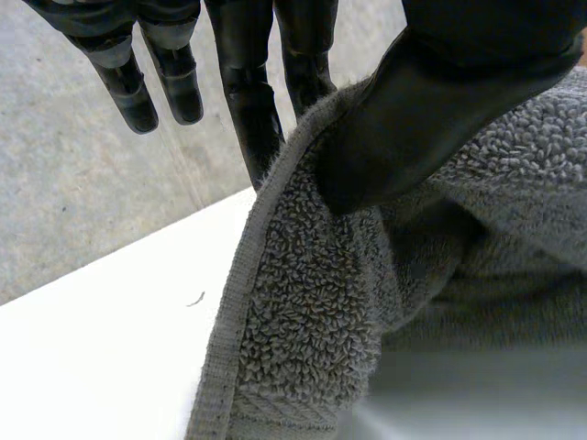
distance camera to the spot at pixel column 209, row 95 (centimetres) = 67.8
the spot at pixel column 187, row 188 observed depth (centimetres) = 68.5
the spot at pixel column 156, row 150 observed depth (centimetres) = 64.5
camera range to the spot at pixel column 155, row 99 (centimetres) = 63.0
estimated depth of the spot at pixel column 171, row 168 (centimetres) = 66.3
the spot at pixel column 155, row 99 distance from the spot at pixel column 209, row 95 (centimetres) = 10.0
the spot at pixel column 133, row 274 or the spot at pixel column 243, row 207 in front = spot at pixel column 133, row 274
est. distance the spot at pixel column 243, row 207 to the spot at pixel column 171, row 168 (centimetres) = 15.2
